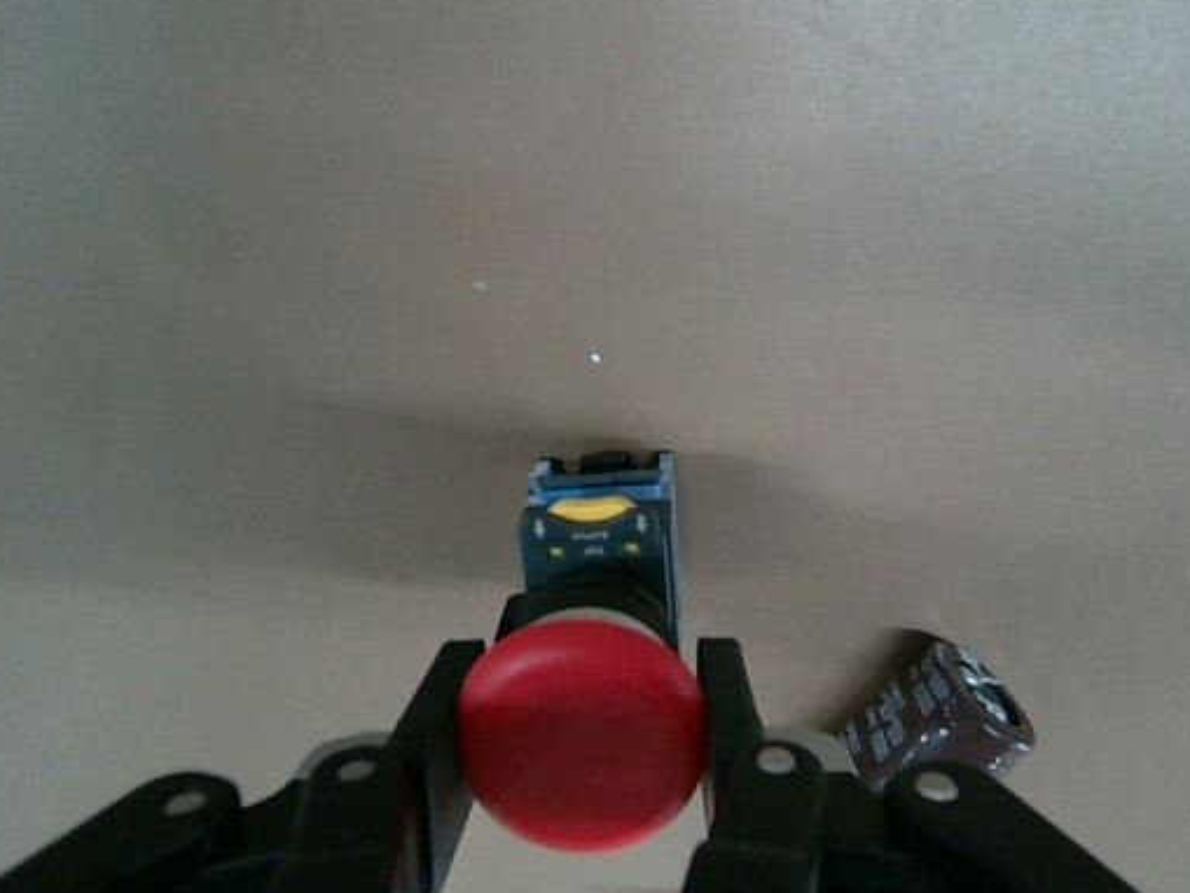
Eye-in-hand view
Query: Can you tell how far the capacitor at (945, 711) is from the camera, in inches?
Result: approximately 8 in
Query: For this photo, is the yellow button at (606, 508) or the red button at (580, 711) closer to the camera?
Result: the red button
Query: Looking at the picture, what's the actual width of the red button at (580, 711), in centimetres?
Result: approximately 4 cm
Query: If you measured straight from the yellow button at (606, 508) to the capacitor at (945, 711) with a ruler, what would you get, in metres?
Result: approximately 0.10 m
